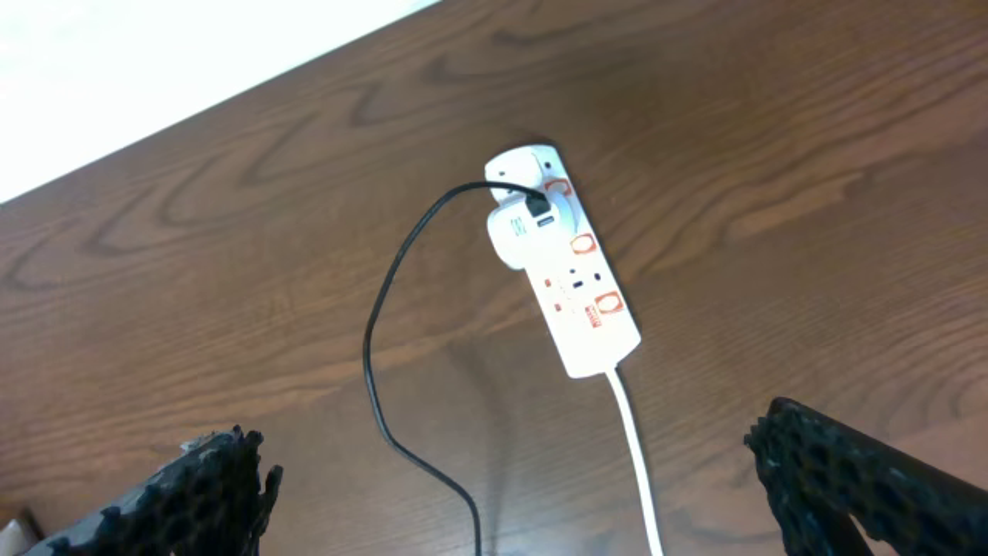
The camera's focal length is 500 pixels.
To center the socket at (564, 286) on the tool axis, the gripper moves 6.0 cm right and 10.8 cm down.
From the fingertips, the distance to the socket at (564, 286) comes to 32.5 cm.
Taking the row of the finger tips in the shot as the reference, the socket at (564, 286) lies above it.
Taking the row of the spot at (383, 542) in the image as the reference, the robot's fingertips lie above it.
